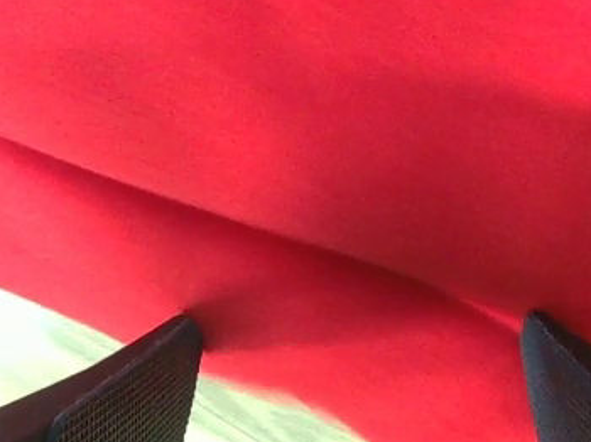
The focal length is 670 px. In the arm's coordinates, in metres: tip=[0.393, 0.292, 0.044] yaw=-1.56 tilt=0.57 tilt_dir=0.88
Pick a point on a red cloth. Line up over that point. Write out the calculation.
Red cloth: at (357, 98)
Going straight down, the gripper lands at: (379, 301)
Gap right in the image ≈ -0.003 m
Gap up in the image ≈ 0.050 m
Image right, in the arm's axes = (cos(yaw), sin(yaw)) = (cos(-1.56), sin(-1.56)) = (0.011, -1.000)
Image up, in the arm's axes = (-sin(yaw), cos(yaw)) = (1.000, 0.011)
Move = gap right × image right + gap up × image up = -0.003 × (0.011, -1.000) + 0.050 × (1.000, 0.011) = (0.050, 0.004) m
Goal = tip + move = (0.393, 0.292) + (0.050, 0.004) = (0.443, 0.296) m
Distance to move = √(0.050² + 0.004²) = 0.050 m
Lined up before the move (within 0.02 m)? 0.050 ≥ 0.02, so no
